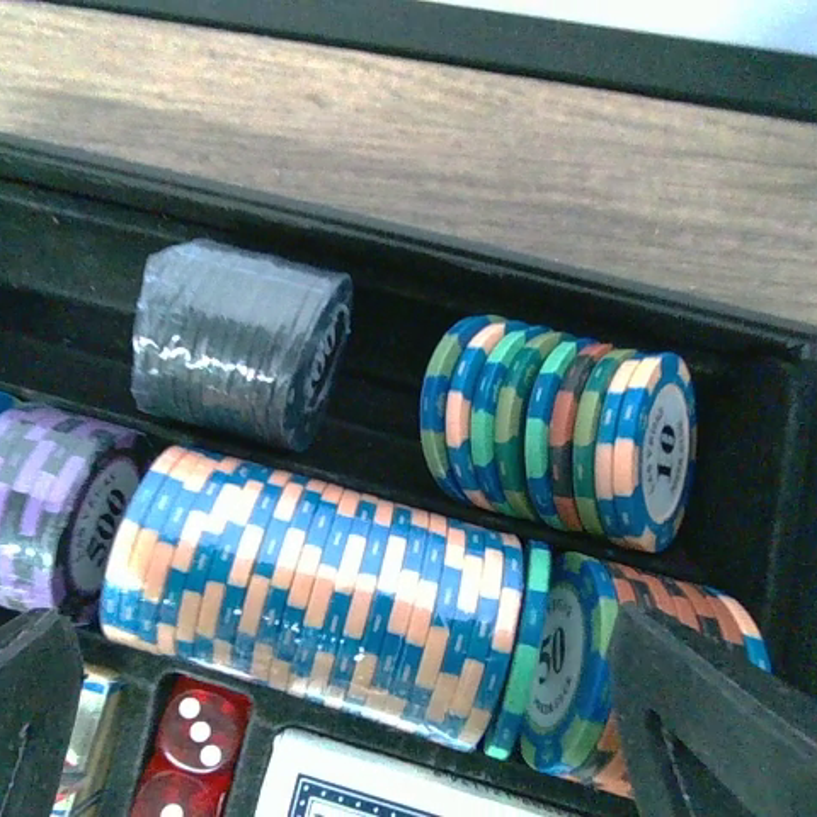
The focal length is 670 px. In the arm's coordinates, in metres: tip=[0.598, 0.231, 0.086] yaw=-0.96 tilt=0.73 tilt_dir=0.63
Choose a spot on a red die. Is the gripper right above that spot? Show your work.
Red die: pixel (191, 739)
Going straight down, the gripper lands at: (344, 642)
Gap right in the image ≈ -0.030 m
Gap up in the image ≈ -0.020 m
Image right, in the arm's axes = (cos(yaw), sin(yaw)) = (cos(-0.96), sin(-0.96)) = (0.574, -0.819)
Image up, in the arm's axes = (-sin(yaw), cos(yaw)) = (0.819, 0.574)
Move = gap right × image right + gap up × image up = -0.030 × (0.574, -0.819) + (-0.020) × (0.819, 0.574) = (-0.034, 0.013) m
Goal = tip + move = (0.598, 0.231) + (-0.034, 0.013) = (0.564, 0.244) m
Length of the move = √((-0.034)² + 0.013²) = 0.036 m
Lined up (within 0.02 m)? 0.036 ≥ 0.02, so no
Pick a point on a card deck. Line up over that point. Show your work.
Card deck: pixel (363, 792)
Going straight down, the gripper lands at: (344, 642)
Gap right in the image ≈ 0.003 m
Gap up in the image ≈ -0.027 m
Image right, in the arm's axes = (cos(yaw), sin(yaw)) = (cos(-0.96), sin(-0.96)) = (0.574, -0.819)
Image up, in the arm's axes = (-sin(yaw), cos(yaw)) = (0.819, 0.574)
Move = gap right × image right + gap up × image up = 0.003 × (0.574, -0.819) + (-0.027) × (0.819, 0.574) = (-0.020, -0.018) m
Goal = tip + move = (0.598, 0.231) + (-0.020, -0.018) = (0.578, 0.213) m
Length of the move = √((-0.020)² + (-0.018)²) = 0.027 m
Lined up before moving (within 0.02 m)? 0.027 ≥ 0.02, so no
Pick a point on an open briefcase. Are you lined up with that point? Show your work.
Open briefcase: pixel (354, 256)
Going straight down, the gripper lands at: (344, 642)
Gap right in the image ≈ 0.002 m
Gap up in the image ≈ 0.079 m
Image right, in the arm's axes = (cos(yaw), sin(yaw)) = (cos(-0.96), sin(-0.96)) = (0.574, -0.819)
Image up, in the arm's axes = (-sin(yaw), cos(yaw)) = (0.819, 0.574)
Move = gap right × image right + gap up × image up = 0.002 × (0.574, -0.819) + 0.079 × (0.819, 0.574) = (0.066, 0.044) m
Goal = tip + move = (0.598, 0.231) + (0.066, 0.044) = (0.664, 0.275) m
Length of the move = √(0.066² + 0.044²) = 0.079 m
Lined up (within 0.02 m)? 0.079 ≥ 0.02, so no
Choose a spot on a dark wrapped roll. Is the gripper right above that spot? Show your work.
Dark wrapped roll: pixel (240, 339)
Going straight down, the gripper lands at: (344, 642)
Gap right in the image ≈ -0.019 m
Gap up in the image ≈ 0.053 m
Image right, in the arm's axes = (cos(yaw), sin(yaw)) = (cos(-0.96), sin(-0.96)) = (0.574, -0.819)
Image up, in the arm's axes = (-sin(yaw), cos(yaw)) = (0.819, 0.574)
Move = gap right × image right + gap up × image up = -0.019 × (0.574, -0.819) + 0.053 × (0.819, 0.574) = (0.033, 0.046) m
Goal = tip + move = (0.598, 0.231) + (0.033, 0.046) = (0.631, 0.277) m
Length of the move = √(0.033² + 0.046²) = 0.057 m
Lined up (within 0.02 m)? 0.057 ≥ 0.02, so no
